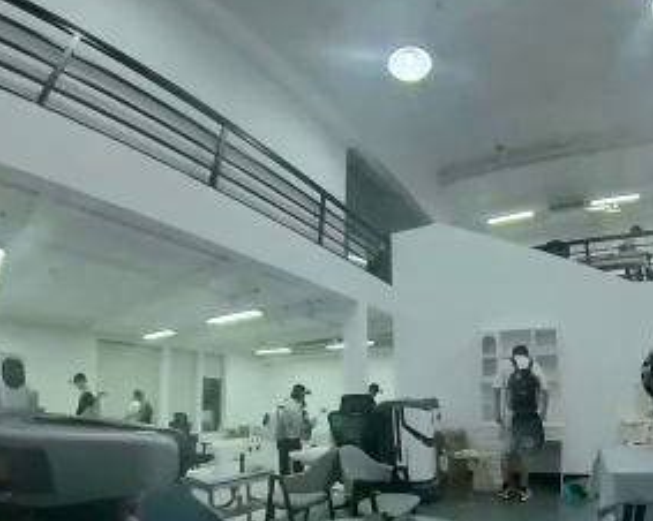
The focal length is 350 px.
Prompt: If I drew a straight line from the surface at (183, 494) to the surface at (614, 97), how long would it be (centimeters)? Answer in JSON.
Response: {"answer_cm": 851.5}

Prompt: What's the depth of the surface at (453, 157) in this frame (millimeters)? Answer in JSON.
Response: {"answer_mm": 7444}

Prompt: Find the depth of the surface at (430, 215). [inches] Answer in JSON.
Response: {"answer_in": 316.2}

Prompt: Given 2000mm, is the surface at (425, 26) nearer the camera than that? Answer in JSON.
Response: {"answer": false}

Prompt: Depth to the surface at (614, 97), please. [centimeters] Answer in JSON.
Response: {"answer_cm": 534.7}

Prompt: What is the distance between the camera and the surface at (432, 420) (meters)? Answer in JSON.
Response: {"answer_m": 3.698}

